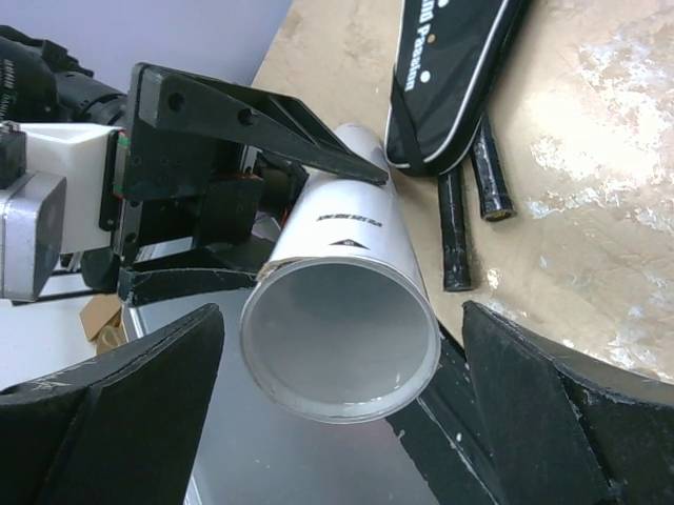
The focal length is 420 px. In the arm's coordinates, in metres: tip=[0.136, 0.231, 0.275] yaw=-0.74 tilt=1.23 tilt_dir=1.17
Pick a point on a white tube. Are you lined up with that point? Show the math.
White tube: at (340, 334)
Where the gripper would land if lowered vertically: (362, 310)
Error right in the picture ~ -0.009 m
Error up in the picture ~ -0.008 m
Picture right, in the arm's axes = (cos(yaw), sin(yaw)) = (cos(-0.74), sin(-0.74)) = (0.738, -0.674)
Picture up, in the arm's axes = (-sin(yaw), cos(yaw)) = (0.674, 0.738)
Move = error right * picture right + error up * picture up = -0.009 * (0.738, -0.674) + (-0.008) * (0.674, 0.738) = (-0.012, 0.000) m
Target = tip + move = (0.136, 0.231) + (-0.012, 0.000) = (0.124, 0.231) m
Distance to move = sqrt((-0.012)**2 + 0.000**2) = 0.012 m
Lined up (within 0.02 m)? 0.012 < 0.02, so yes
